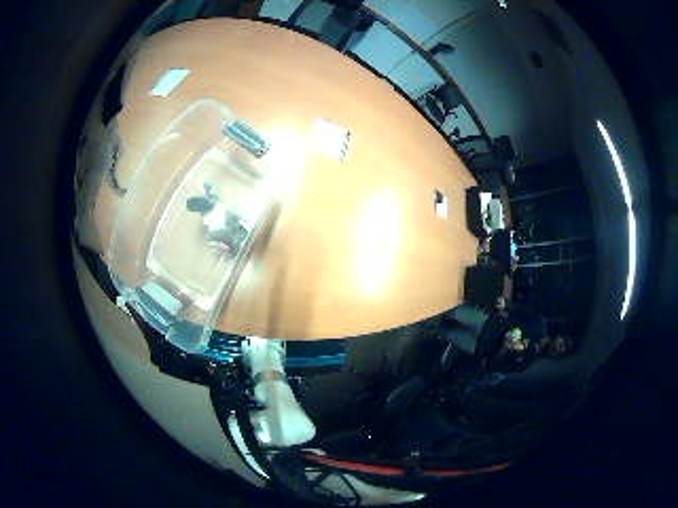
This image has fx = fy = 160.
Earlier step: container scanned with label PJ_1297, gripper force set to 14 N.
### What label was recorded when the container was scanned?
The container's recorded label was PJ_1297.

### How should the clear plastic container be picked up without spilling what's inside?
Hold it by its sides or rim and keep it level while lifting.

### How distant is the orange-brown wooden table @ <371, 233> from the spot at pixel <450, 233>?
about 69 cm

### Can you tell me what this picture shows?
A fisheye view of a room shows a wooden table with a clear plastic container and a few small items on it, with dark furniture around it.

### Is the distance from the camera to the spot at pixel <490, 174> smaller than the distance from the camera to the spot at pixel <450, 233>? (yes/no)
no

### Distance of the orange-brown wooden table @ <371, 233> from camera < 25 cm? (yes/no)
no

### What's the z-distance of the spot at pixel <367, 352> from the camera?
about 133 cm

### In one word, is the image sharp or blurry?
Blurry

